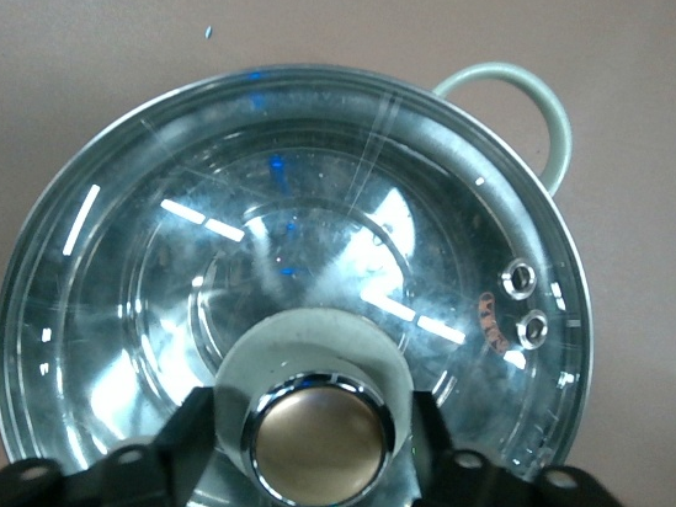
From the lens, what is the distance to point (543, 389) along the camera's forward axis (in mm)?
199

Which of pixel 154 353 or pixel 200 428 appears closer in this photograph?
pixel 200 428

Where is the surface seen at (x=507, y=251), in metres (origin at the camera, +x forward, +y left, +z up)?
(0.191, -0.068, 0.001)

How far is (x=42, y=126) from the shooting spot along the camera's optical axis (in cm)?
29.5

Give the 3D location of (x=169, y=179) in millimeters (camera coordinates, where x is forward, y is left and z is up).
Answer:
(193, 68, 30)

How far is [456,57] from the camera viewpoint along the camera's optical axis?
314 mm

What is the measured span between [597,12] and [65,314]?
0.366m

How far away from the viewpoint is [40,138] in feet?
0.970

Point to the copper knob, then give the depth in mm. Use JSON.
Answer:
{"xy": [318, 442], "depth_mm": 136}

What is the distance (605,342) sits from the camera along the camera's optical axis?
0.356 metres

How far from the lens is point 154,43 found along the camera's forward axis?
294 mm

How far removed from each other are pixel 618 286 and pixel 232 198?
0.299 meters

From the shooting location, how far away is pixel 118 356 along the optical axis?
0.203 meters

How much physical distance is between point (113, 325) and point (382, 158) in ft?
0.435

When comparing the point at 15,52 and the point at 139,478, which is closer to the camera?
the point at 139,478

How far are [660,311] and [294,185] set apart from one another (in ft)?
1.032

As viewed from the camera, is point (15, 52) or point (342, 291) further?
point (15, 52)

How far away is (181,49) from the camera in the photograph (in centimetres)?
29.6
